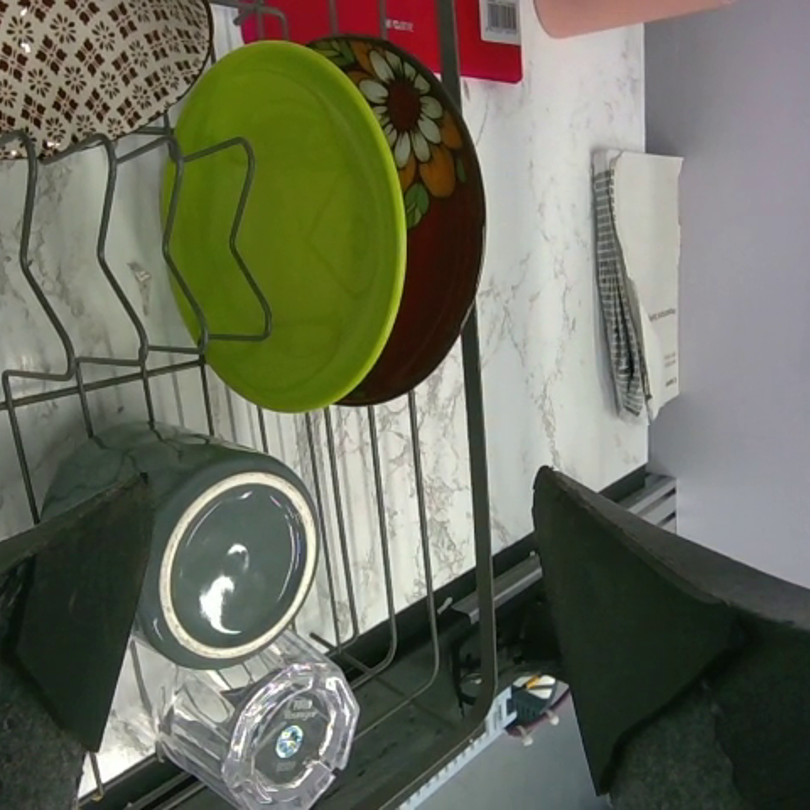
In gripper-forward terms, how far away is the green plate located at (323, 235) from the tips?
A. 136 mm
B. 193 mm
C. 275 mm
A.

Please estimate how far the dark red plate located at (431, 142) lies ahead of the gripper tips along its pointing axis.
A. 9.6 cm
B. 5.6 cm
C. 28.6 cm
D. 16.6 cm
D.

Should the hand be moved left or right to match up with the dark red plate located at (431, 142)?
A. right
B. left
A.

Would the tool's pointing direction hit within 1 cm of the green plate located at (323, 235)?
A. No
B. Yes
A.

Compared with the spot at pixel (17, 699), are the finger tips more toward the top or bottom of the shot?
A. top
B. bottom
A.

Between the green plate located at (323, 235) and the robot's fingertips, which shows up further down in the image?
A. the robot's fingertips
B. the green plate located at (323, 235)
A.

